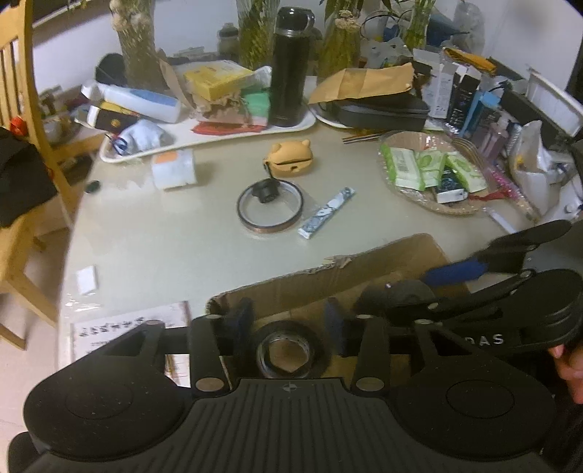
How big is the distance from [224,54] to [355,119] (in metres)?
0.61

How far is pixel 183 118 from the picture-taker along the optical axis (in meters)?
0.49

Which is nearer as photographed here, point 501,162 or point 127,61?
point 127,61

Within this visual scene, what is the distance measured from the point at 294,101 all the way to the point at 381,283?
0.37m

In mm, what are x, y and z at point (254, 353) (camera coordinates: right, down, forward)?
(-32, 102, 234)

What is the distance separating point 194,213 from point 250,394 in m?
0.33

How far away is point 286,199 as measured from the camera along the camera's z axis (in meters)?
0.38

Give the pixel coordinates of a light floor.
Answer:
(22, 364)

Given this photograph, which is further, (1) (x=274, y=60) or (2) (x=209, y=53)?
(2) (x=209, y=53)

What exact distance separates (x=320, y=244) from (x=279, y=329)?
0.445ft

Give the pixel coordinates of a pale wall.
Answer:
[190,26]

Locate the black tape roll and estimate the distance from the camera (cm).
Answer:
[286, 351], 25.1 cm

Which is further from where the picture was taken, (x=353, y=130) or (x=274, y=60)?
(x=353, y=130)

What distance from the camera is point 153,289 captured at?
0.930 ft

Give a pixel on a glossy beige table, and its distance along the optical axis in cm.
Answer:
(153, 254), 31.1 cm

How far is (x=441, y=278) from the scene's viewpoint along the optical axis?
19.8cm

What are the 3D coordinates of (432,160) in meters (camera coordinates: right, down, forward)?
(0.249, -0.144, 0.409)

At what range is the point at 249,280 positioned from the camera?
11.94 inches

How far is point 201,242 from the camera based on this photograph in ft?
1.08

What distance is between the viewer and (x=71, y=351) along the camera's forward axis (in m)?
0.22

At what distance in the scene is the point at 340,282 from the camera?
10.79 inches
